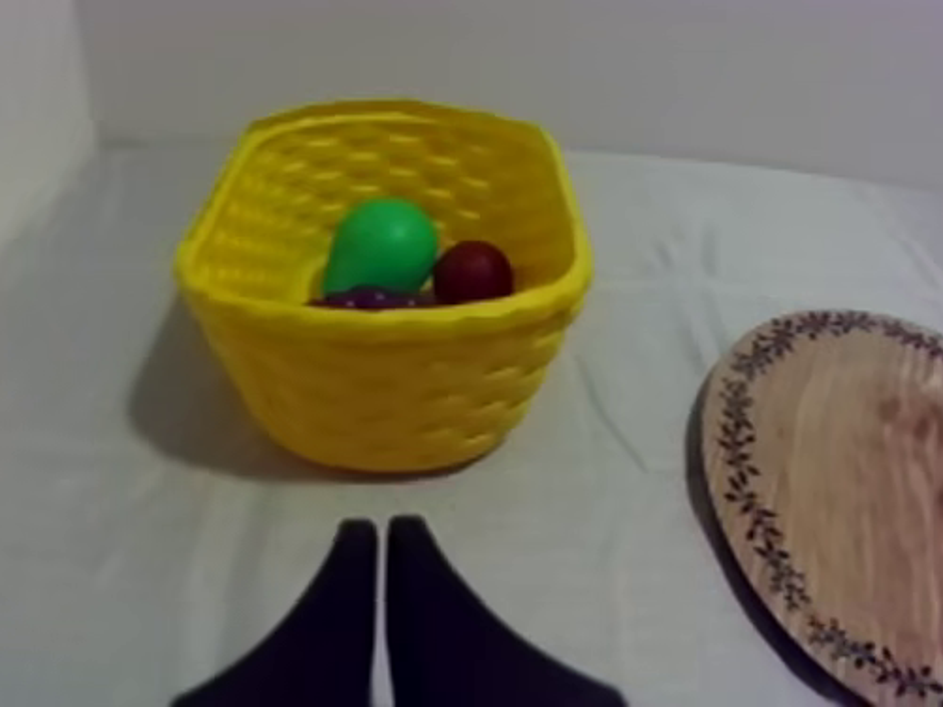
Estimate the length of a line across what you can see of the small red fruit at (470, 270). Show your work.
Physical size ≈ 4.3 cm
Opposite edges: (435, 276), (510, 265)
Apparent size = √((510 − 435)² + (276 − 265)²) = 76 px
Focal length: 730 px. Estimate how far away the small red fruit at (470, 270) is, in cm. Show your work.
Distance from the camera = focal length × physical size / apparent size = 730 × 4.3 / 76 = 41.3 cm
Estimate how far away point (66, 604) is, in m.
0.29
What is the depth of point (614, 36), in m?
0.57
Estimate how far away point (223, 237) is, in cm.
36.8
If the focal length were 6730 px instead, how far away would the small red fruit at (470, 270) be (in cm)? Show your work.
Distance from the camera = focal length × physical size / apparent size = 6730 × 4.3 / 76 = 380.8 cm
